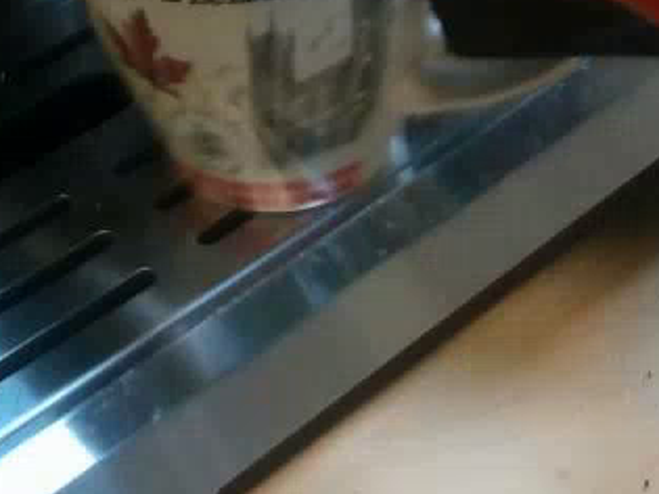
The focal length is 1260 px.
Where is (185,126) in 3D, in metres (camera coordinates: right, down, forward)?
(-0.029, -0.024, 0.257)

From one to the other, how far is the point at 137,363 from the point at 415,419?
80 millimetres

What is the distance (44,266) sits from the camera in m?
0.27

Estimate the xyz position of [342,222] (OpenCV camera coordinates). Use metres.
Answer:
(0.003, -0.005, 0.272)

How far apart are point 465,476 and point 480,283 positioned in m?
0.04

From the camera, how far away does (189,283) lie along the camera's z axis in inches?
10.25

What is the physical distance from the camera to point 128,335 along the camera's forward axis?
0.25m

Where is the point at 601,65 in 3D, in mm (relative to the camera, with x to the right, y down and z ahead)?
(64, -43, 305)

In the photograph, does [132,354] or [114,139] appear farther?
[114,139]

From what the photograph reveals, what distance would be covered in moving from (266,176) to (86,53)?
73 millimetres

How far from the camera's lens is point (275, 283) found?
10.33 inches

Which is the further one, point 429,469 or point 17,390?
point 429,469

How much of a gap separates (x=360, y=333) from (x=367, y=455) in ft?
0.12

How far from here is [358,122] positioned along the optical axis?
0.858 feet

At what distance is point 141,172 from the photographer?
0.928ft

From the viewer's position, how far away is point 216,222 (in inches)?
10.71

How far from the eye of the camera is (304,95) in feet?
0.81

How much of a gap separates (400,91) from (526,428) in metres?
0.09

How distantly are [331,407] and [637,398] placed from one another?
0.07m

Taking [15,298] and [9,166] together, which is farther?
[9,166]

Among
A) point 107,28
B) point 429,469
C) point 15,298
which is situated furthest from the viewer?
point 429,469

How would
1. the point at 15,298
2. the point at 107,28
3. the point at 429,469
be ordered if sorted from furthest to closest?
the point at 429,469, the point at 15,298, the point at 107,28

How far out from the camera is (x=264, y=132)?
25.4 cm
